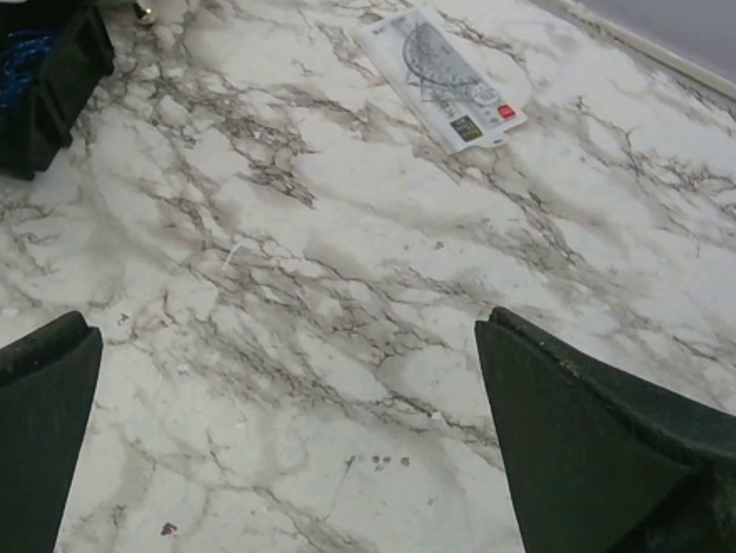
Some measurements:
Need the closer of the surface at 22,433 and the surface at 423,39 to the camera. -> surface at 22,433
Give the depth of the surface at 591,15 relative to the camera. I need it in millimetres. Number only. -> 649
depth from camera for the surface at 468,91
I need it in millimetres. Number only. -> 589
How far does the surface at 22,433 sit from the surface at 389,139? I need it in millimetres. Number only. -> 483
